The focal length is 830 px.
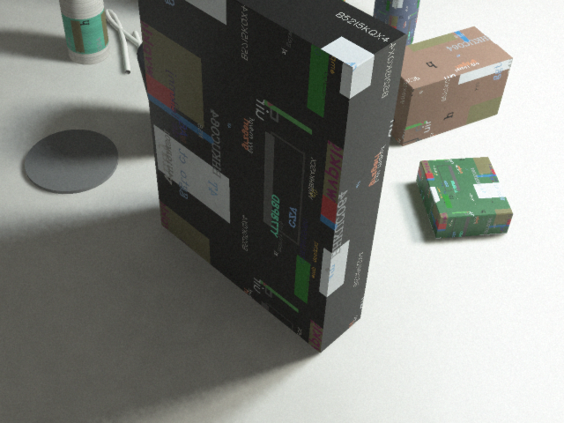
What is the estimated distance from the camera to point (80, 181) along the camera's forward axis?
32.47 inches

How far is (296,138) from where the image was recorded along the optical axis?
56.3 centimetres

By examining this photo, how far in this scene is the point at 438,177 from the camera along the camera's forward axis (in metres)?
0.810

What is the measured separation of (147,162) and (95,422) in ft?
0.982

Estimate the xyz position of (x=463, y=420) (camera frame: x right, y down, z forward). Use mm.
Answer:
(144, 166, 657)

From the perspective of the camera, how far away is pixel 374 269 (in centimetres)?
76.3

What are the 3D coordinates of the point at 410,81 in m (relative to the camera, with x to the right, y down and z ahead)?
(0.129, -0.131, 0.836)

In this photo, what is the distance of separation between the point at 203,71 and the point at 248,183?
0.093 meters

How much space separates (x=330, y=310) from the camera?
2.173 feet

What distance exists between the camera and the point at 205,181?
68.6 cm

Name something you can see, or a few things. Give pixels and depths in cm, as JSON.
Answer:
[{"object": "box", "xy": [274, 145], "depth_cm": 58.6}]

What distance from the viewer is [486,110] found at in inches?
35.84

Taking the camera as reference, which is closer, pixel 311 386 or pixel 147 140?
pixel 311 386

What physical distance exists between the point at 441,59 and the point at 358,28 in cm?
37.1

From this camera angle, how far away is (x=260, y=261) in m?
0.688

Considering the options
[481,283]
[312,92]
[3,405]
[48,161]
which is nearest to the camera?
[312,92]

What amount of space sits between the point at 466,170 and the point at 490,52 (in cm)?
14.5

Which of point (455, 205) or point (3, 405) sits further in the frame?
point (455, 205)
